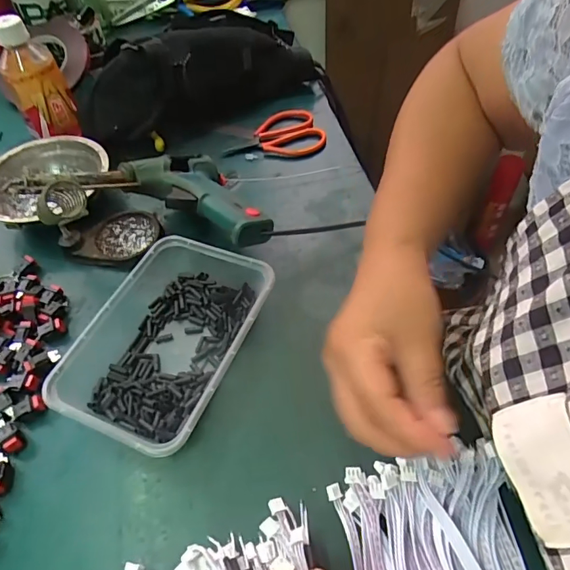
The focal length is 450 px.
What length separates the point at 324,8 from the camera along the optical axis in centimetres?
68.7

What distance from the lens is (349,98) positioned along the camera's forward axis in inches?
31.20

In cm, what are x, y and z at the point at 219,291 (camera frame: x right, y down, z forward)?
(-5.6, 0.5, 38.6)

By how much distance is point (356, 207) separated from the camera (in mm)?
447

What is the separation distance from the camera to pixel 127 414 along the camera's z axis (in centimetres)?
32.2

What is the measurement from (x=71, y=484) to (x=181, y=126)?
1.238 feet

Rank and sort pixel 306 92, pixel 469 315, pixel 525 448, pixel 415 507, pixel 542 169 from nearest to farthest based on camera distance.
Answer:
pixel 525 448 → pixel 542 169 → pixel 415 507 → pixel 469 315 → pixel 306 92

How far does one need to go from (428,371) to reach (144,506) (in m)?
0.202

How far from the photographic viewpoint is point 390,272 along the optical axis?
0.873 feet

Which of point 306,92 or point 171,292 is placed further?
point 306,92

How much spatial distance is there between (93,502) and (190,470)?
66mm

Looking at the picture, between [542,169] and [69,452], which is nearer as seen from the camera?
[542,169]

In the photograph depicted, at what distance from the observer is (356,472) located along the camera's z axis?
0.278 metres

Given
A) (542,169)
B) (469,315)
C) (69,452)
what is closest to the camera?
(542,169)

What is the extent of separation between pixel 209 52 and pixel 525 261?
393 millimetres

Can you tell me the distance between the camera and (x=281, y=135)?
1.667 ft

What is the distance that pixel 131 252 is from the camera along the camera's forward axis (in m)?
0.427

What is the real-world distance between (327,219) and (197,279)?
0.141 meters

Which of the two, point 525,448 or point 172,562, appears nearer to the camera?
point 525,448

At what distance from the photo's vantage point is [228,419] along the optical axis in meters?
0.328

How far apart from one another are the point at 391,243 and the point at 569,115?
10.9 cm

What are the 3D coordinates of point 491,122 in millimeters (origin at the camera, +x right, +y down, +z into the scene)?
(147, -116, 326)

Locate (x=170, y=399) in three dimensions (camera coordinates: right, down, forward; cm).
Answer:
(-8.2, 8.2, 32.6)
